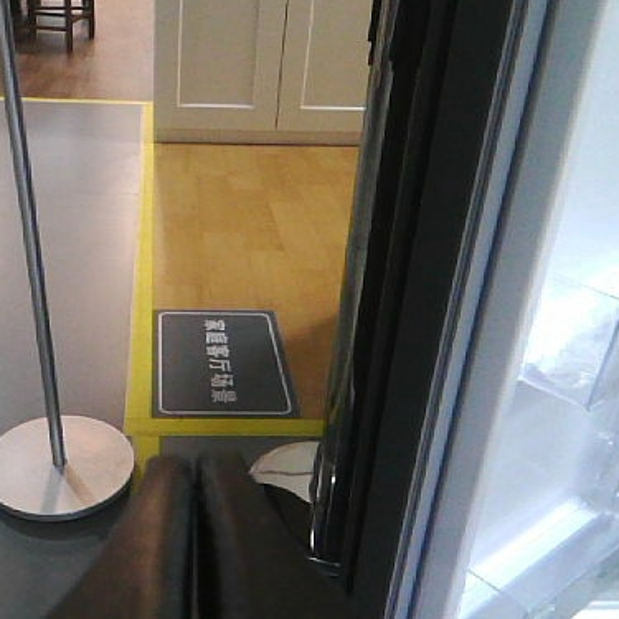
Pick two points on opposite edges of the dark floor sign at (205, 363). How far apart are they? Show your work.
Actual size: about 29.0 cm
Endpoints: (155, 363), (284, 363)
Apparent size = 284 - 155 = 129 px
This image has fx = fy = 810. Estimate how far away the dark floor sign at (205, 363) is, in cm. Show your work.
Distance = focal length * actual size / apparent size = 810 * 29.0 / 129 = 182.1 cm
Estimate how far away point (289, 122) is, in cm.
324.5
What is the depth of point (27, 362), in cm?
183.4
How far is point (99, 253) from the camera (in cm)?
235.1
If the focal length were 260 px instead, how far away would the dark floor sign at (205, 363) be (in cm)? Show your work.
Distance = focal length * actual size / apparent size = 260 * 29.0 / 129 = 58.4 cm
